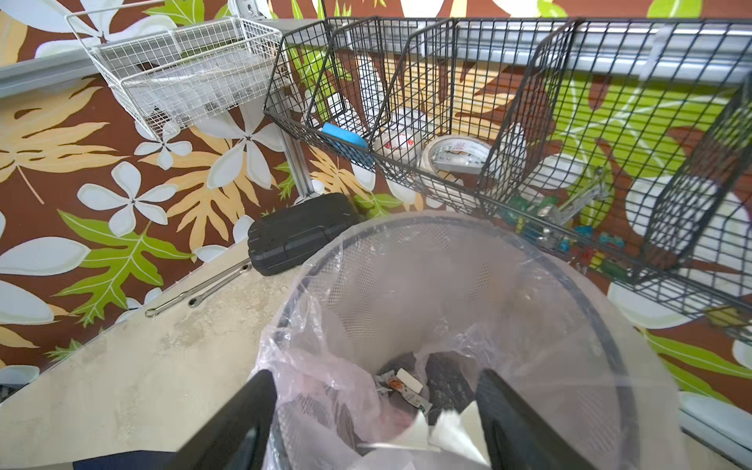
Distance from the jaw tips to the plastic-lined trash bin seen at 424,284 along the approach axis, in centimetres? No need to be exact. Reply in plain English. The approach depth from the fingertips to the plastic-lined trash bin seen at 424,284 is about 19 centimetres.
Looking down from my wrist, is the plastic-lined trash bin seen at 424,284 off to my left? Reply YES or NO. NO.
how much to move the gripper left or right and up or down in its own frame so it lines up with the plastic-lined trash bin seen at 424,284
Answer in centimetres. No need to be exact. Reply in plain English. The sideways and vertical offset from the gripper's axis to the plastic-lined trash bin seen at 424,284 is 6 centimetres to the right and 10 centimetres down.
